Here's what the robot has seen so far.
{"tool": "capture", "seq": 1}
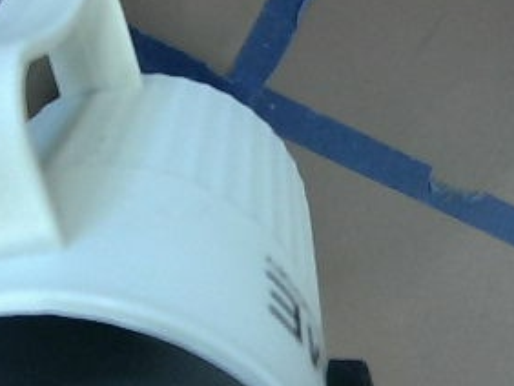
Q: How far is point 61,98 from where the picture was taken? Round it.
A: Approximately 0.18m.
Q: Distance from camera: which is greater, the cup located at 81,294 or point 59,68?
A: Point 59,68.
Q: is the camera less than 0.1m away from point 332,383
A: No.
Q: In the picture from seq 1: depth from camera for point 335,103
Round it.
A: Approximately 0.21m.
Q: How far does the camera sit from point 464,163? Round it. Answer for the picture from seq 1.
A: Approximately 0.22m.
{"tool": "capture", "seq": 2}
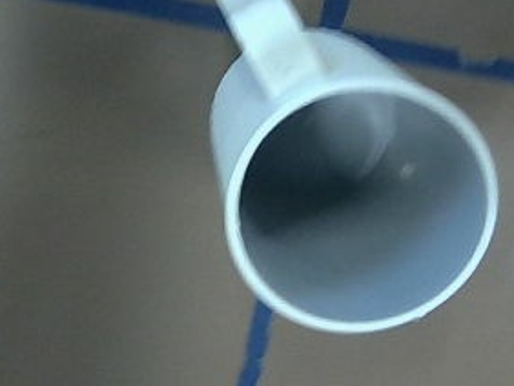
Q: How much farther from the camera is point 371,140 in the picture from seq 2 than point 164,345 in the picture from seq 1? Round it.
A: 0.18m.
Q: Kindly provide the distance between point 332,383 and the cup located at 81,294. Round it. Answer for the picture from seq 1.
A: Approximately 0.06m.
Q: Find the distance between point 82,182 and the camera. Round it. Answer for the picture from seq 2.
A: Approximately 0.39m.
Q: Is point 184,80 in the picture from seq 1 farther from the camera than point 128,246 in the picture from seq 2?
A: No.
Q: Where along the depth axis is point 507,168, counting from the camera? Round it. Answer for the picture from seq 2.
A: Approximately 0.41m.
